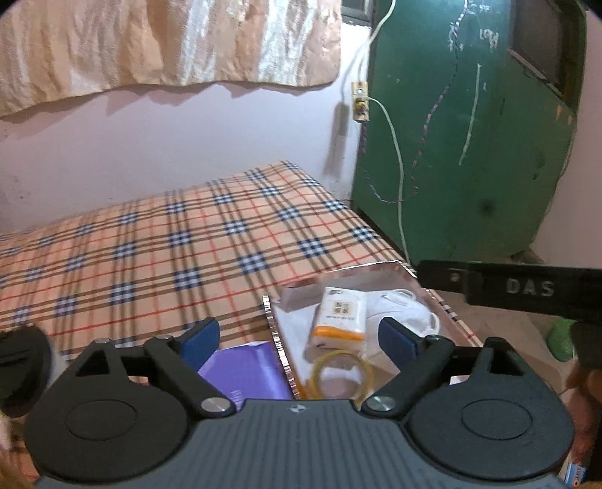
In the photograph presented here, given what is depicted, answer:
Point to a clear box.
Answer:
(277,340)

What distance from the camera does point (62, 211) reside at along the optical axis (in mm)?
770

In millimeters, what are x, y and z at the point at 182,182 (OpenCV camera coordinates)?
(-438, -280, 946)

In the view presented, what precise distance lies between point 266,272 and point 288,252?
54 millimetres

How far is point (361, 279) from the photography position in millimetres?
366

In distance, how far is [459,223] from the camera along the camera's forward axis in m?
0.739

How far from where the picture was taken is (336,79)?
926 millimetres

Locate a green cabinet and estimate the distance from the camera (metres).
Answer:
[470, 151], 0.627 metres

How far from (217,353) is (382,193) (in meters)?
0.981

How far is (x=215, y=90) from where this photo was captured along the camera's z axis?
79.3 cm

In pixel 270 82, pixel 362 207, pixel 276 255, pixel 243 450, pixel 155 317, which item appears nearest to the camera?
pixel 243 450

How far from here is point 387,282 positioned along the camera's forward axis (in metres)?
0.371

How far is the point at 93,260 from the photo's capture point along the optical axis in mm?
364

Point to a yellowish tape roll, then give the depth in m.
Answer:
(341, 372), 0.264 m

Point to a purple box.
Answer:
(248, 372)

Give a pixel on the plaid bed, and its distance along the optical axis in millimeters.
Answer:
(151,245), 409 millimeters

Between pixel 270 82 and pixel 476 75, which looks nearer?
pixel 476 75

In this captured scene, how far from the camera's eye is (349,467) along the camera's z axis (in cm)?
4.1

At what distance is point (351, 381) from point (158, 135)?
938mm

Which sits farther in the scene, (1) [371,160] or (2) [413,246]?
(1) [371,160]

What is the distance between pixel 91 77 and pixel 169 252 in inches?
29.26

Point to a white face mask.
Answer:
(401,312)

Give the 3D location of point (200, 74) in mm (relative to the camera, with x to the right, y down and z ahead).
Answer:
(-320, -586, 714)
